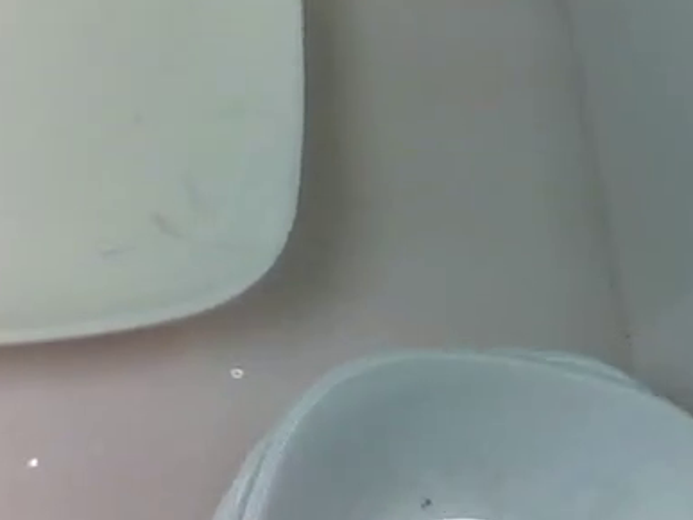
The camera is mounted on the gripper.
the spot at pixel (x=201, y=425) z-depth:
0.40m
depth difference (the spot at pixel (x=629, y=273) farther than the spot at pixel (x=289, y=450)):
0.08m
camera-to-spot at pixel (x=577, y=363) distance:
0.40m
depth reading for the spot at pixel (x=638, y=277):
0.44m
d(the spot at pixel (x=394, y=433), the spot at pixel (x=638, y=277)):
0.10m
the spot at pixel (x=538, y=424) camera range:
0.39m
